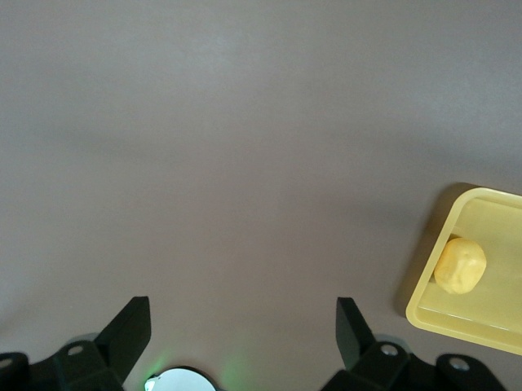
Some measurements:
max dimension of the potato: 0.09 m
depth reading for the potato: 0.47 m
